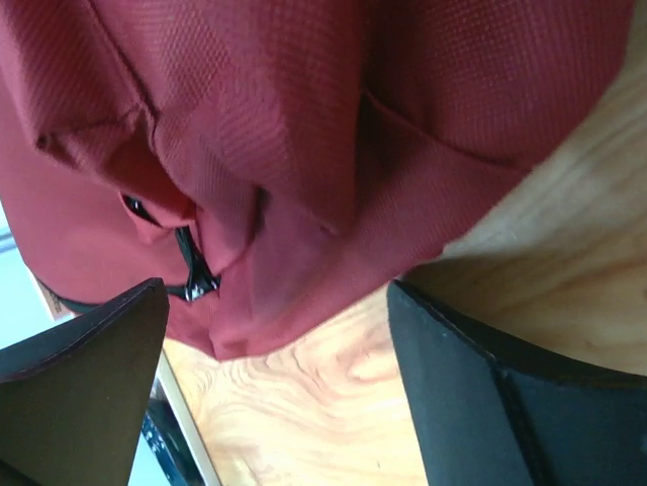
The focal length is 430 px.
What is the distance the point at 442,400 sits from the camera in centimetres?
12.1

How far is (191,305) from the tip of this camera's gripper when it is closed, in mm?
112

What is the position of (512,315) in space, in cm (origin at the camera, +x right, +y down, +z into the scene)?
(5.2, 2.0, 12.5)

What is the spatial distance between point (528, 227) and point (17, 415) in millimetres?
116

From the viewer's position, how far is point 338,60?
0.073 metres

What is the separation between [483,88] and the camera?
0.263ft

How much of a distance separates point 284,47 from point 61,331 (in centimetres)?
7.8

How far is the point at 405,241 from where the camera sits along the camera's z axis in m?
0.108

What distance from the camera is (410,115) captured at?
0.087 meters

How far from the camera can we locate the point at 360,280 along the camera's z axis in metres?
0.126

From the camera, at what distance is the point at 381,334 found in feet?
0.562

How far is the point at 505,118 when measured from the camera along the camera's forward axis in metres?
0.081

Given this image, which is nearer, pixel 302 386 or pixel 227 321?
pixel 227 321

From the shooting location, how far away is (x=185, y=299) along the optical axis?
24.6 cm

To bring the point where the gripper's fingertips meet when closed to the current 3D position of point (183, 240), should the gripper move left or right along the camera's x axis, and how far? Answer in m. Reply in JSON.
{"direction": "left", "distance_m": 0.056}

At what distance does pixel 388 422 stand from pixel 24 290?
0.694 m

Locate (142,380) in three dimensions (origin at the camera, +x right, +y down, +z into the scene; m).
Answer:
(-0.058, 0.044, 0.133)

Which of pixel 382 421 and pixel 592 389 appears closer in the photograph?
pixel 592 389

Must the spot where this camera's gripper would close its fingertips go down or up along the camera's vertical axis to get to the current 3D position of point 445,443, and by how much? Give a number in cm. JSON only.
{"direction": "down", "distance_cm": 3.7}

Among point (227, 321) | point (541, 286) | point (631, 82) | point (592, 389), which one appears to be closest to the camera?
point (592, 389)

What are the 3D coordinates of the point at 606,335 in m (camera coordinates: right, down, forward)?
(0.066, 0.022, 0.108)

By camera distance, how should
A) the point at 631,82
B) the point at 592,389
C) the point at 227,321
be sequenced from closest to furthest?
the point at 592,389
the point at 631,82
the point at 227,321

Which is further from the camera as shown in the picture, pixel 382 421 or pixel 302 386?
pixel 302 386

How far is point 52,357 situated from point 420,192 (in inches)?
3.26

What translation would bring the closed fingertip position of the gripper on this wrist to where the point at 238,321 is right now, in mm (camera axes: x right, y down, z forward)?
(-15, 15, 26)

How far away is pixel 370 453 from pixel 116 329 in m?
0.149

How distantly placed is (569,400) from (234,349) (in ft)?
0.510
